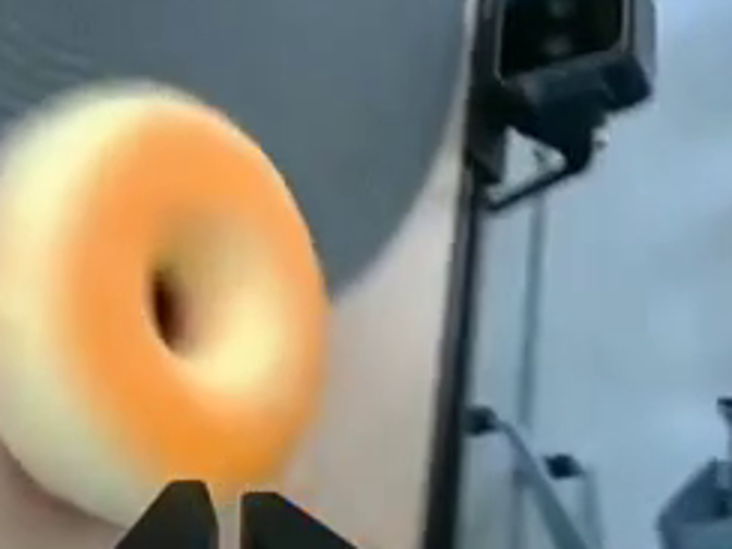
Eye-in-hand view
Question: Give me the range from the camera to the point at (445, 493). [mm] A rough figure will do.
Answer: 308

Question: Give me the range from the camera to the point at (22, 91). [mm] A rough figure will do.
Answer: 192

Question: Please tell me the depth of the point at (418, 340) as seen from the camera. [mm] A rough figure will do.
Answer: 312

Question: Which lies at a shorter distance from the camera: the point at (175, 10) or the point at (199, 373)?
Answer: point at (199, 373)

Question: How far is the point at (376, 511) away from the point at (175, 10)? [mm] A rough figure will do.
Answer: 146

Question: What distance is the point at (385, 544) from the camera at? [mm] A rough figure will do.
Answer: 277

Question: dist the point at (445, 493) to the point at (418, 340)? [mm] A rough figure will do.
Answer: 48

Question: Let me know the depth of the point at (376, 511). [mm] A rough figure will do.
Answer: 277

